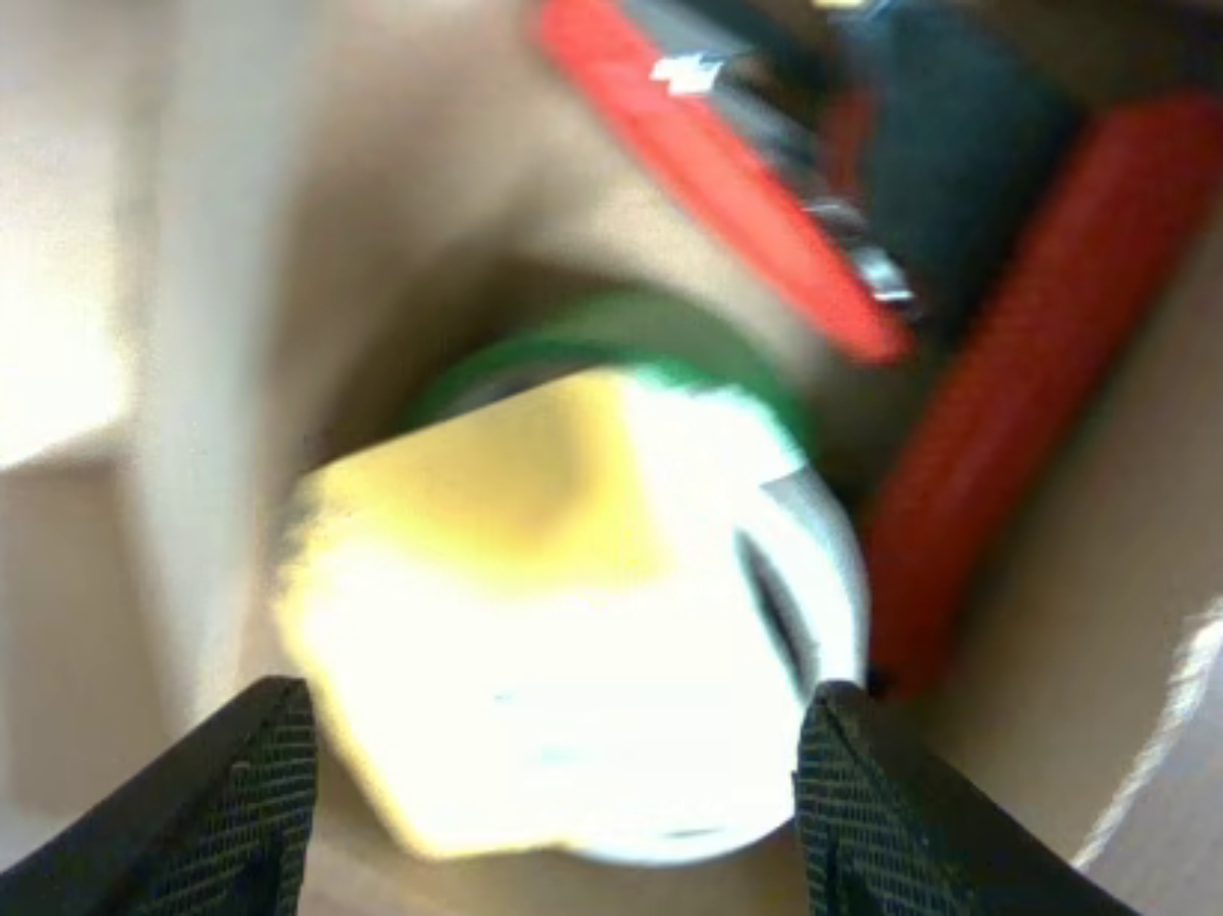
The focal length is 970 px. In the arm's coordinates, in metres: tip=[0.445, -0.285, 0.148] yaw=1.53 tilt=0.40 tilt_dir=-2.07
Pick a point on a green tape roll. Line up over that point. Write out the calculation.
Green tape roll: pixel (638, 328)
Where the gripper would land: (660, 538)
Offset right in the image ~ -0.027 m
Offset up in the image ~ 0.010 m
Image right, in the arm's axes = (cos(yaw), sin(yaw)) = (cos(1.53), sin(1.53)) = (0.041, 0.999)
Image up, in the arm's axes = (-sin(yaw), cos(yaw)) = (-0.999, 0.041)
Move = offset right * image right + offset up * image up = -0.027 * (0.041, 0.999) + 0.010 * (-0.999, 0.041) = (-0.011, -0.027) m
Goal = tip + move = (0.445, -0.285) + (-0.011, -0.027) = (0.434, -0.312) m
Distance to move = sqrt((-0.011)**2 + (-0.027)**2) = 0.029 m
Lined up already (within 0.02 m)? 0.029 >= 0.02, so no
